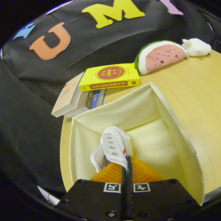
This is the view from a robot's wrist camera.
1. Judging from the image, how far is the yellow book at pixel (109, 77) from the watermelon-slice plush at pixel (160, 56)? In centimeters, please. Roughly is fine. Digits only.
26
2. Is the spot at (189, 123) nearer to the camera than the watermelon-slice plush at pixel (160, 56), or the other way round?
spot at (189, 123)
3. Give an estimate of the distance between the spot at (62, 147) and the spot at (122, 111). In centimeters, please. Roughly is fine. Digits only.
41
